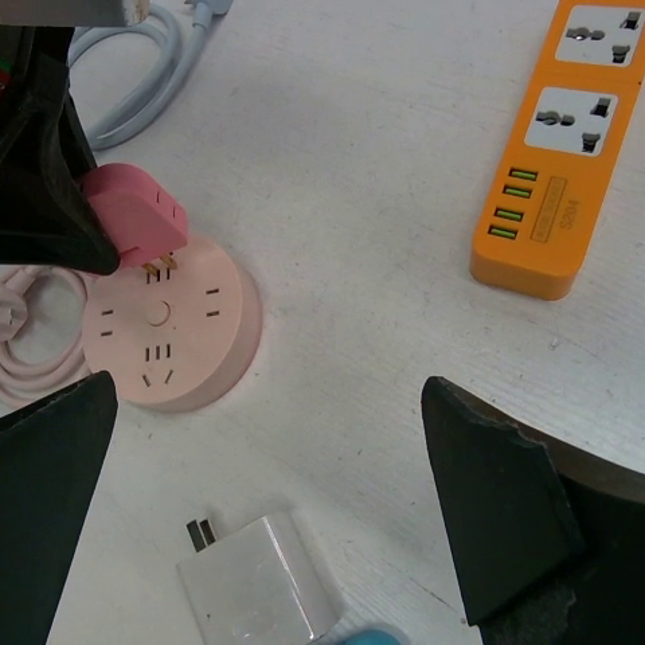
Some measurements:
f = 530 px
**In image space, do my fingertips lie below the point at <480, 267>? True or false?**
True

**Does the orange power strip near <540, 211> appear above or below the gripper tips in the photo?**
Above

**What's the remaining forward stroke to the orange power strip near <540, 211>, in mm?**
113mm

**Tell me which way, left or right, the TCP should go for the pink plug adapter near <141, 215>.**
Left

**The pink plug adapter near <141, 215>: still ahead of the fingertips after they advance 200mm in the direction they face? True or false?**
False

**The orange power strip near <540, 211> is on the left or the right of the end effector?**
Right

